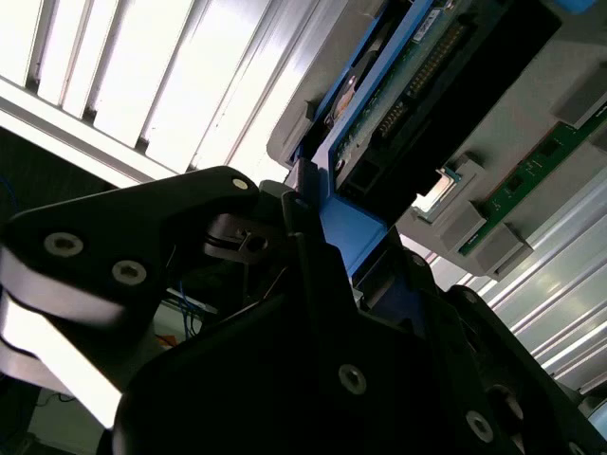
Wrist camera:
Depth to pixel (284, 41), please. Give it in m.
about 0.233 m
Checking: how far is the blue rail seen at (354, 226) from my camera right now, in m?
about 0.117 m
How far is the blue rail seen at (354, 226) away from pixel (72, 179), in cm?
about 132.8 cm
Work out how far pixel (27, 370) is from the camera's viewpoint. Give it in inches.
about 3.0 in
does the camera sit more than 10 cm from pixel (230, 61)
yes
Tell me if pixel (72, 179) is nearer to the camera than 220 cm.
yes
